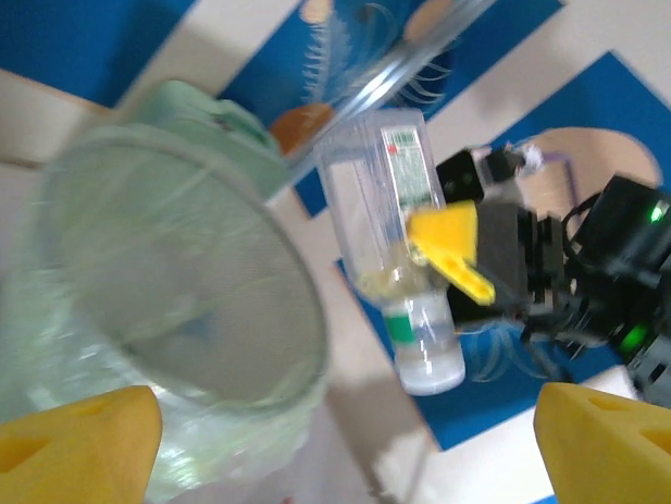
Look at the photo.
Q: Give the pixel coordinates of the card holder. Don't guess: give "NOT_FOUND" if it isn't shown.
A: NOT_FOUND
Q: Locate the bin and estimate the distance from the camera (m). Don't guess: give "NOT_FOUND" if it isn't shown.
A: [156, 270], 0.486 meters
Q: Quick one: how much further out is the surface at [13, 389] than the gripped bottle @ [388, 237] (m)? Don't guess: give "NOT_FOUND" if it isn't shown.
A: 0.051
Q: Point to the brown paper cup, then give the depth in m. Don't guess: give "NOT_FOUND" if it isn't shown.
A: NOT_FOUND
